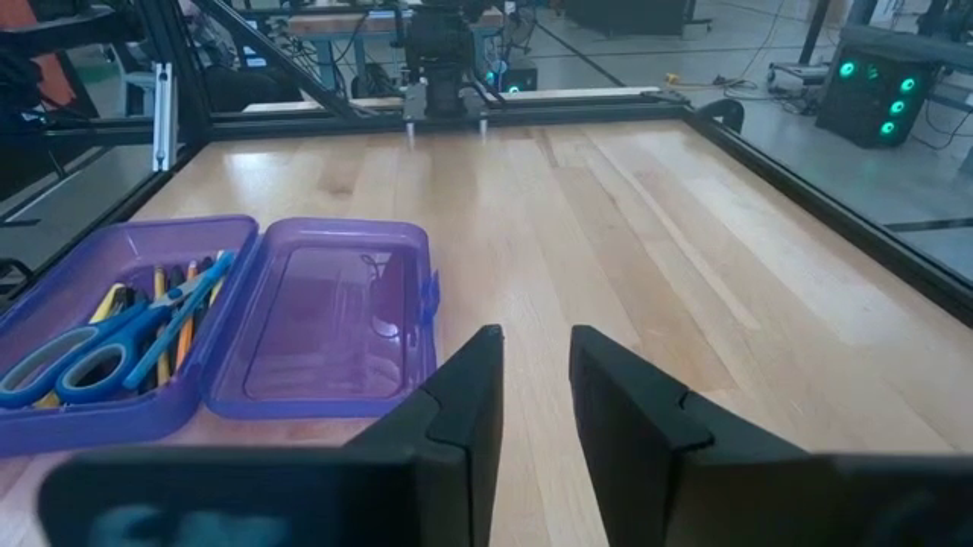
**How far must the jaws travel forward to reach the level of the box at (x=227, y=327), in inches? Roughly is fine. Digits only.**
8

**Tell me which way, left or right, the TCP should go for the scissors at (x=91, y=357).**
left

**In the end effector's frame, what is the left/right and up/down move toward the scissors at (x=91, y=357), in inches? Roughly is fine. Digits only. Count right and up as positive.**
(-10, -4)

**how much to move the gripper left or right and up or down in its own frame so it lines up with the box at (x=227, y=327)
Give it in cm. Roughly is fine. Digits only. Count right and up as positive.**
(-18, -10)

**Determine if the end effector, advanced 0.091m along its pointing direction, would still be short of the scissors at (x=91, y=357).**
Yes.

